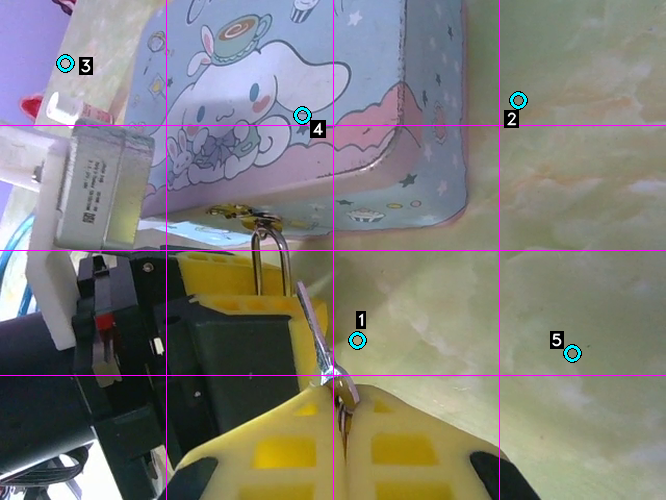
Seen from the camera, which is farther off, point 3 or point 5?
Point 3.
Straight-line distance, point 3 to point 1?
About 60.0 cm.
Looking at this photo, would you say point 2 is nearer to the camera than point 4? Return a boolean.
False
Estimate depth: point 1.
About 19.9 cm.
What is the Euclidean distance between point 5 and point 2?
About 10.9 cm.
